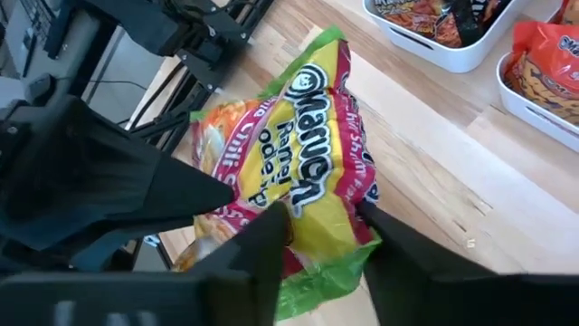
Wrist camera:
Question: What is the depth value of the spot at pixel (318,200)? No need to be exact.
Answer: approx. 10 cm

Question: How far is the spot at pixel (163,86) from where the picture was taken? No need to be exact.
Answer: approx. 61 cm

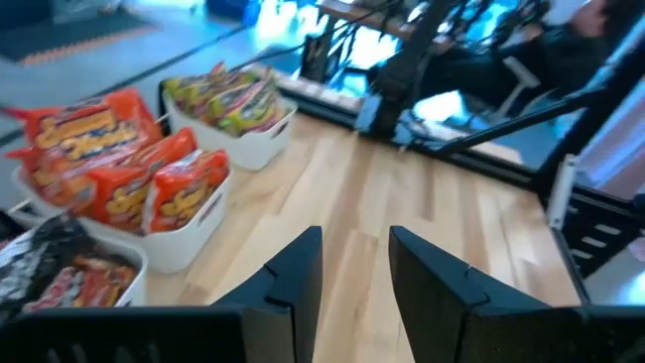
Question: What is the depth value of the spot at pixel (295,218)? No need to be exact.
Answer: approx. 50 cm

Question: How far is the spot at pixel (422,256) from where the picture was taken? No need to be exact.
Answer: approx. 8 cm

